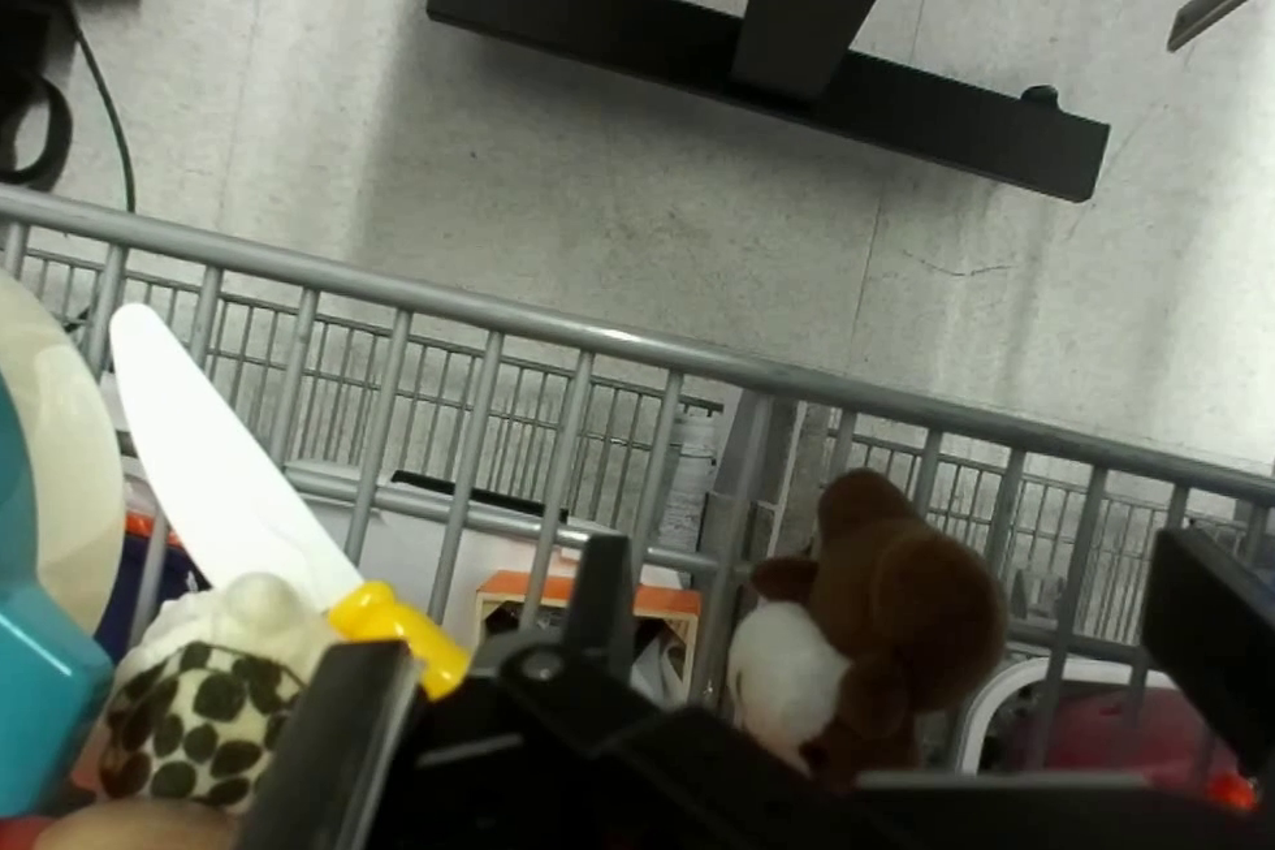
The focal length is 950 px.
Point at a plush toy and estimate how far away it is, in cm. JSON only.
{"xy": [897, 590], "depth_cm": 17.6}
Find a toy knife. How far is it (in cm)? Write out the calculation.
Pixel: (249, 529)
Endpoints: (204, 574), (294, 491)
Size in the image = sqrt((294 - 204)^2 + (574 - 491)^2) = 122 px
True size: about 2.5 cm
Distance = focal length * true size / size in the image = 950 * 2.5 / 122 = 19.5 cm
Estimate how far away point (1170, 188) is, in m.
0.974
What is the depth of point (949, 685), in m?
0.181
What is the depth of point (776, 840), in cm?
7.9
